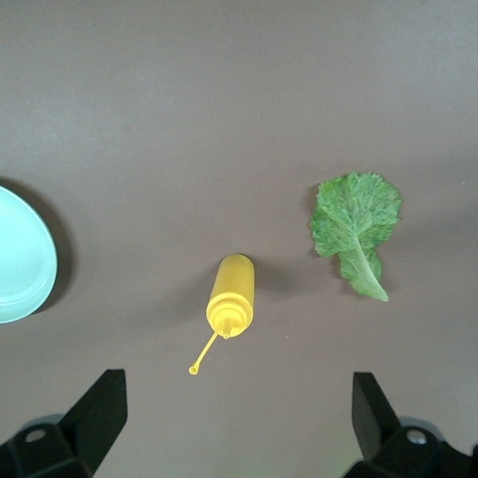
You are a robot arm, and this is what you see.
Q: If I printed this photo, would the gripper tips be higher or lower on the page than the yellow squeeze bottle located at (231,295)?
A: Lower
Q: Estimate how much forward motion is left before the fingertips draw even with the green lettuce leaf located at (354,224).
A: 12.9in
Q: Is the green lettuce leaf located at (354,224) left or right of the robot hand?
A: Right
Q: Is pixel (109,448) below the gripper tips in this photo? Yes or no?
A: Yes
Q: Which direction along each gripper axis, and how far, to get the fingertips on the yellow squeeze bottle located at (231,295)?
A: 1.0in to the left, 0.9in down, 9.0in forward
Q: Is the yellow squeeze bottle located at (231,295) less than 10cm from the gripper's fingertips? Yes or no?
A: No
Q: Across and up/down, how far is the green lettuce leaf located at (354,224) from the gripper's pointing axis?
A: 4.8in to the right, 1.7in up
